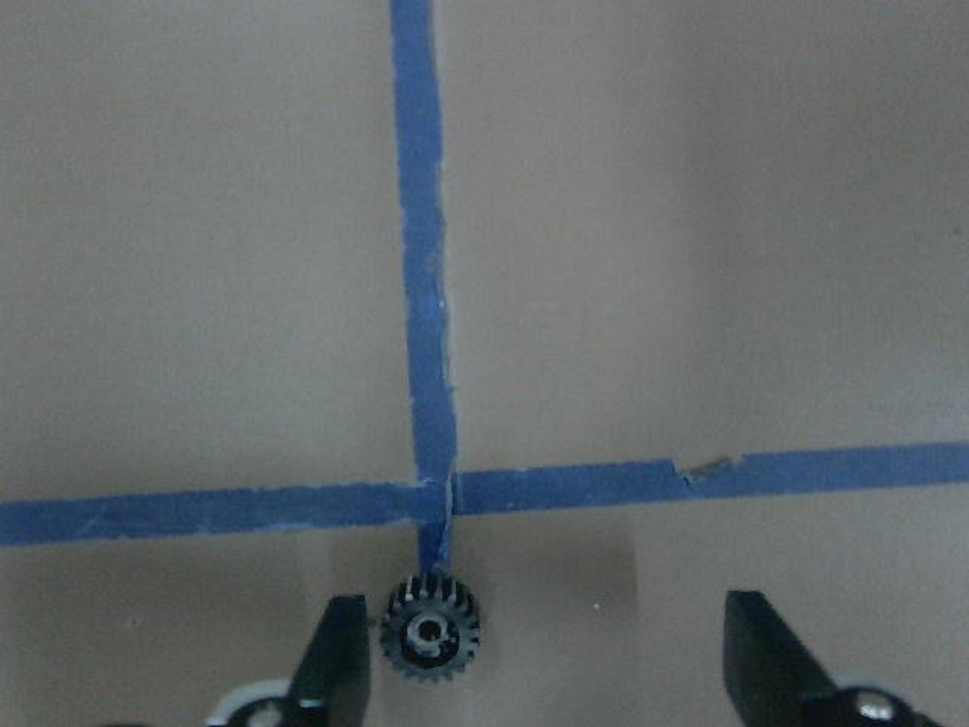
- distance camera to the bearing gear @ (432, 624): 15.7 centimeters
- side offset the bearing gear @ (432, 624): left 2.5 centimeters
